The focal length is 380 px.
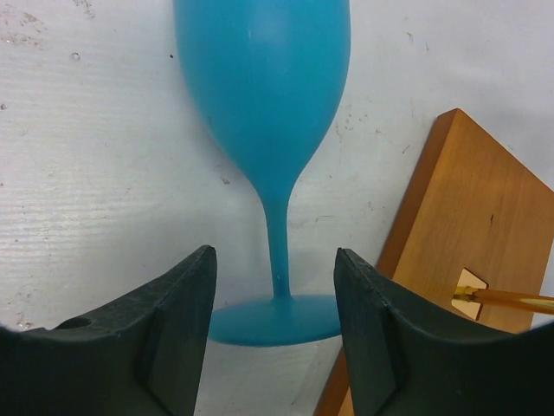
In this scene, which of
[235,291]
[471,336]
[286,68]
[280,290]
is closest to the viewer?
[471,336]

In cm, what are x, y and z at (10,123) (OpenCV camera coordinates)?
(-11.7, -3.7, 16.5)

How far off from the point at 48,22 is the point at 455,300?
264 mm

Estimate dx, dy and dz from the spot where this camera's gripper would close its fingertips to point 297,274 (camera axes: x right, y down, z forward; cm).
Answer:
(1.3, 1.9, 6.1)

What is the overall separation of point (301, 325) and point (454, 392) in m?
0.098

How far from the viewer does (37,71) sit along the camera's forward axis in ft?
0.559

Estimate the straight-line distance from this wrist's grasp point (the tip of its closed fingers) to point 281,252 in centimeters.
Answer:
2.2

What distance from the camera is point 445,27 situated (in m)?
0.278

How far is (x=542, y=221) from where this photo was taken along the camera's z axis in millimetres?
267

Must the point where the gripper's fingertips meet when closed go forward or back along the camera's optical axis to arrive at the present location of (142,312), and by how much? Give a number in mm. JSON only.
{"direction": "back", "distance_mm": 68}

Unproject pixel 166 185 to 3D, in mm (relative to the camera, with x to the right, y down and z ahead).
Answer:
(-55, -11, 188)

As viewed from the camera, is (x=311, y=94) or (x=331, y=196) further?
(x=331, y=196)

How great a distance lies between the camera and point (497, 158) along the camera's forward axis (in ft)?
0.835

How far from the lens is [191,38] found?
0.496ft

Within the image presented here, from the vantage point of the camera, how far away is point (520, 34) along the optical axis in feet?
1.026

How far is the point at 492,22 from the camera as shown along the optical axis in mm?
300

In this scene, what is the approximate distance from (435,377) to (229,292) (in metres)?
0.150

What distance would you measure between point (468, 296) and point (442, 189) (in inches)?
2.68

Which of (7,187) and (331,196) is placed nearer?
(7,187)

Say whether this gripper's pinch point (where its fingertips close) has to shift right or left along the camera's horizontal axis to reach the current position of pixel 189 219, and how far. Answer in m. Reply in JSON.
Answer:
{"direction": "left", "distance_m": 0.043}

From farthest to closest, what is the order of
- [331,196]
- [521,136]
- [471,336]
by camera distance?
[521,136] → [331,196] → [471,336]

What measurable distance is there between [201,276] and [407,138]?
18.8 centimetres

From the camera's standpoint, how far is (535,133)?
0.306 meters

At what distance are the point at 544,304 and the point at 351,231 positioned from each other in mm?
106

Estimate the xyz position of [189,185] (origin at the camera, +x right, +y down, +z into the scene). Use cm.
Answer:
(-4.5, -1.2, 19.2)

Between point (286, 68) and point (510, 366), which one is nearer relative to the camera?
point (510, 366)

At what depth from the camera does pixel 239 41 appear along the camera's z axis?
0.463ft
